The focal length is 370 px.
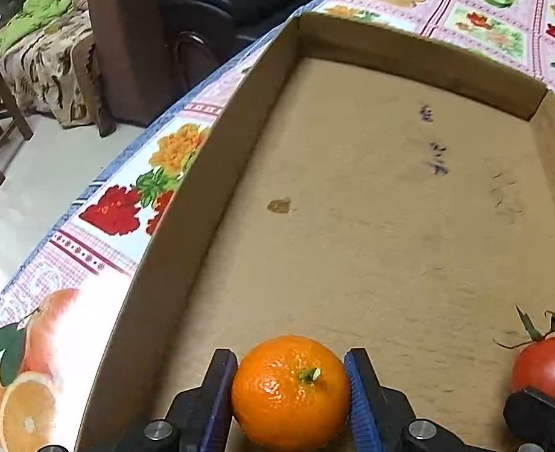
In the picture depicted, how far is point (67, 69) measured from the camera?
124.1cm

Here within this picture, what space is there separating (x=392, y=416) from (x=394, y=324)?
6.9 centimetres

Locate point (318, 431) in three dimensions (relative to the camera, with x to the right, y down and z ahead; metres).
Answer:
(0.011, 0.055, 0.089)

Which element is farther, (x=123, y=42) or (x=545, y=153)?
(x=123, y=42)

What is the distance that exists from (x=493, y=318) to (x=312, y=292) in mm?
85

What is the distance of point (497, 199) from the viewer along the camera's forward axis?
0.187 metres

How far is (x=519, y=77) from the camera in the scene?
0.717 feet

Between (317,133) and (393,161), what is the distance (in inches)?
1.81

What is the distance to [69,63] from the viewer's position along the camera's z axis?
1215mm

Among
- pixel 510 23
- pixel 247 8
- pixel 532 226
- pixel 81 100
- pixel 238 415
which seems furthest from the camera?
pixel 81 100

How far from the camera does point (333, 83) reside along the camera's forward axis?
245mm

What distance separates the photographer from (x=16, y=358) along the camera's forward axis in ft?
0.438

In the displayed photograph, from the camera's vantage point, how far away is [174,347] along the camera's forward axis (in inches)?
5.42

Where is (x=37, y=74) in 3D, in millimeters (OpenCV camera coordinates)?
(-1081, -713, 1327)

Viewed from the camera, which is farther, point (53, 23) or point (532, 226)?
point (53, 23)

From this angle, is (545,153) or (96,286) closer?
(96,286)

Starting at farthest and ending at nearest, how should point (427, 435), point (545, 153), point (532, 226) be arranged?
point (545, 153) > point (532, 226) > point (427, 435)

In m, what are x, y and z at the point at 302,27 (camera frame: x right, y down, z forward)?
(0.017, -0.148, 0.248)

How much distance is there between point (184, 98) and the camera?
252mm

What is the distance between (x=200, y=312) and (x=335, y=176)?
3.83 inches

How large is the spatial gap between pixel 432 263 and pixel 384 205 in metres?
0.038

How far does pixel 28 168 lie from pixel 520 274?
1760mm

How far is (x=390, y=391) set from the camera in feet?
0.292
